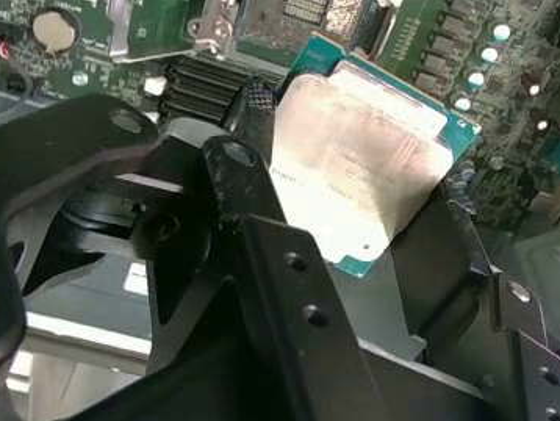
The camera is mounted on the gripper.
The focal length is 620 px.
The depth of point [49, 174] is 3.4 in.
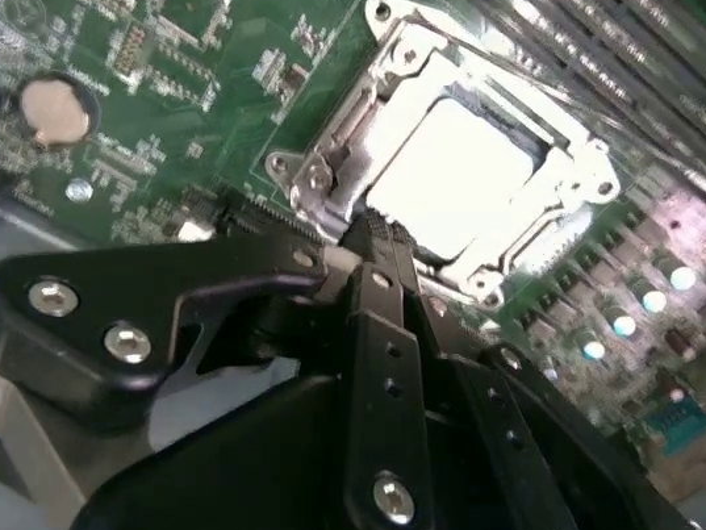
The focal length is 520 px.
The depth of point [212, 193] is 6.8 in.
